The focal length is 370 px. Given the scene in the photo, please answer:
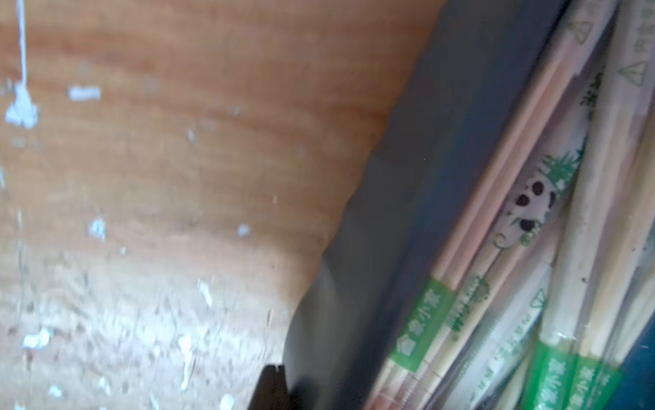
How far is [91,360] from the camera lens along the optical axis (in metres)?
0.136

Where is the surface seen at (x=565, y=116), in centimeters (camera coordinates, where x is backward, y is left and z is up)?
(-10.7, -6.6, 2.4)

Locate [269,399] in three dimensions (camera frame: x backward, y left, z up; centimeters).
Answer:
(-8.3, 1.3, -3.9)

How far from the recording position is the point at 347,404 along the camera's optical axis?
0.222 feet

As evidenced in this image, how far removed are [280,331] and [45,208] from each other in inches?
3.68

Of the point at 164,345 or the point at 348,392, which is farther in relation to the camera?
the point at 164,345

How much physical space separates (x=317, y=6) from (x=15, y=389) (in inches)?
6.66

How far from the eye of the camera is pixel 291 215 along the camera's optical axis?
13.6 cm

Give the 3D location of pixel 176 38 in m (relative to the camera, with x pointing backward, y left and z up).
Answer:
(-0.116, 0.050, 0.052)

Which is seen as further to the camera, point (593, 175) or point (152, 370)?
point (152, 370)

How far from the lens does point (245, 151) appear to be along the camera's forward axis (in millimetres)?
128

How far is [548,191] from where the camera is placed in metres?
0.110

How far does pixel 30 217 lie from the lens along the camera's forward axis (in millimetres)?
121

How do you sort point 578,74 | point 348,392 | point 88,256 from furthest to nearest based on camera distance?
1. point 88,256
2. point 578,74
3. point 348,392

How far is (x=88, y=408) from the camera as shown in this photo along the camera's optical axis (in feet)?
0.458

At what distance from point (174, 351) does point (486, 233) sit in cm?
11.6

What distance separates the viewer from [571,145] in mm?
108

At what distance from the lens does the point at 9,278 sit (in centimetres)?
12.4

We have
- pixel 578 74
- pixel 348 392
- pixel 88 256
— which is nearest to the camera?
pixel 348 392

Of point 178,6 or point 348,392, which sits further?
point 178,6

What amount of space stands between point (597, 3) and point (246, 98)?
0.341ft

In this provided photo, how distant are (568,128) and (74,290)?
16.7 cm

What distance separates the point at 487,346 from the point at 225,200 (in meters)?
0.094
